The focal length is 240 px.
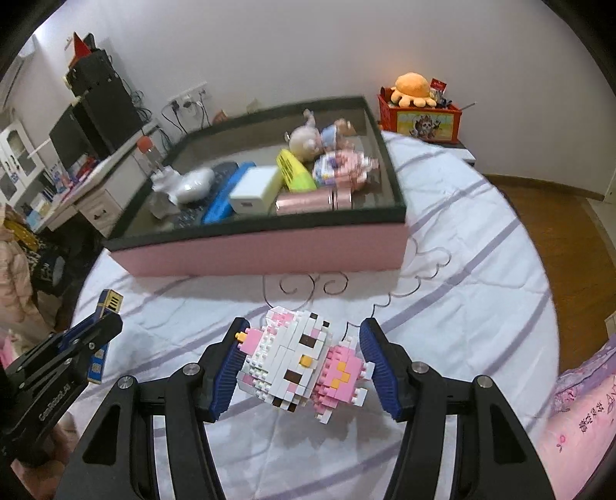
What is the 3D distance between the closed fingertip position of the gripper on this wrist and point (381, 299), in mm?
57

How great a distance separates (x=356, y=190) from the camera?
0.213 m

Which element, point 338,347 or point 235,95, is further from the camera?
point 235,95

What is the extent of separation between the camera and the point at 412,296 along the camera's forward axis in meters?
0.147

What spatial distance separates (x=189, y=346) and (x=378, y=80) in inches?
45.48

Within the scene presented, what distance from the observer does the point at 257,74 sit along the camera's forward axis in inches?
31.38

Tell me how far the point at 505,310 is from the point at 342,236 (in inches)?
5.15

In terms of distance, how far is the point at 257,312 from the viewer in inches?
6.62

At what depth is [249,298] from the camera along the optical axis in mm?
176

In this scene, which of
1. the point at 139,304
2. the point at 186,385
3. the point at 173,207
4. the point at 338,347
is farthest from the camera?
the point at 173,207

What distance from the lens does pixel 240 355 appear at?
93mm

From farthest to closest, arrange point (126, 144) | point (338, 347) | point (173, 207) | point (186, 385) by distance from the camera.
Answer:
point (126, 144) → point (173, 207) → point (338, 347) → point (186, 385)

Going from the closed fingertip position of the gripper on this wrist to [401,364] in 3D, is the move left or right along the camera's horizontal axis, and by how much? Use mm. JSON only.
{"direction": "right", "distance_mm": 35}

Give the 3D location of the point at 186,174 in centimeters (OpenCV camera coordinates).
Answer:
(-18.1, -13.9, 31.7)

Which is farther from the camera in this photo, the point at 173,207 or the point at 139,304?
the point at 173,207

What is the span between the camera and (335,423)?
113mm

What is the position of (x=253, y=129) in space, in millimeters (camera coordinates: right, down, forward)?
(-73, -195, 301)

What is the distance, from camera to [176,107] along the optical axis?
0.885 meters

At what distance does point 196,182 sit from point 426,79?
1.118 m

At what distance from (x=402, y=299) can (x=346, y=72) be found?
3.499 feet

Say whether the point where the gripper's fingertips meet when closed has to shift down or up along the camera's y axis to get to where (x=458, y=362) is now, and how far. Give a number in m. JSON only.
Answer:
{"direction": "down", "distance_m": 0.024}

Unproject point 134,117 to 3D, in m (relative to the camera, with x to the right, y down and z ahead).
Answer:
(-0.860, -0.747, 0.805)

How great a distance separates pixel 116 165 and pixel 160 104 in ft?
1.429

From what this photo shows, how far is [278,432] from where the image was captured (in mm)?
116

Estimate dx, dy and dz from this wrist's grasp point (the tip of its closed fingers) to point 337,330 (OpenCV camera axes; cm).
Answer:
(2.1, 0.6, 1.8)

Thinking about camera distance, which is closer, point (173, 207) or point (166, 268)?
point (166, 268)

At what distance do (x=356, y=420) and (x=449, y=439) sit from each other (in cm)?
6.0
